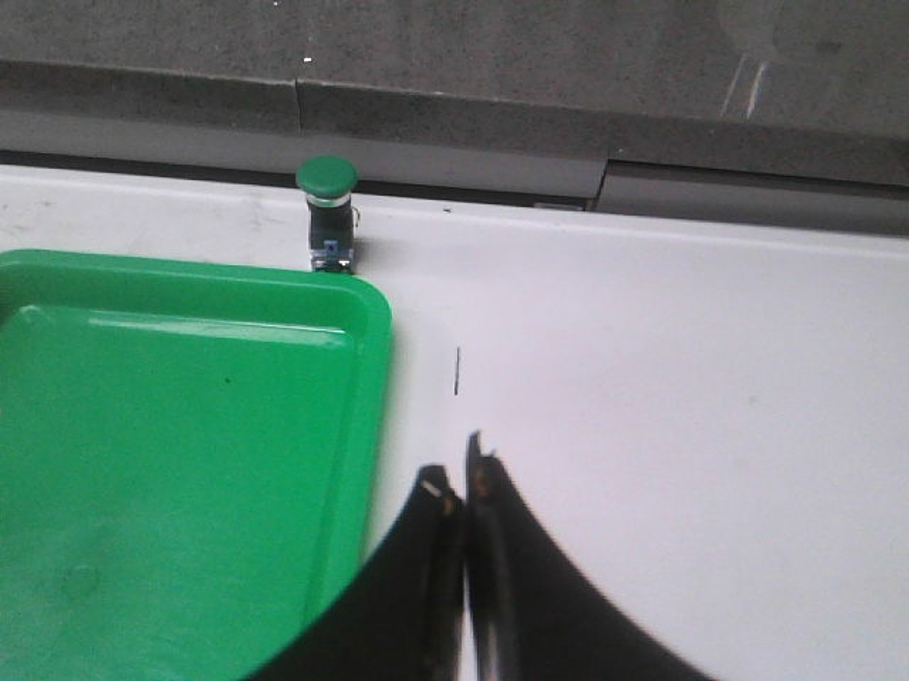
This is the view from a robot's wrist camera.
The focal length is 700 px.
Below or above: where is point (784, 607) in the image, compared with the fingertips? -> Below.
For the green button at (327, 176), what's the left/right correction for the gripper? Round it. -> Left: 0.08 m.
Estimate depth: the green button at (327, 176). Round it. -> 0.44 m.
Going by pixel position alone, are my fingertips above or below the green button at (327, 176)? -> Below.
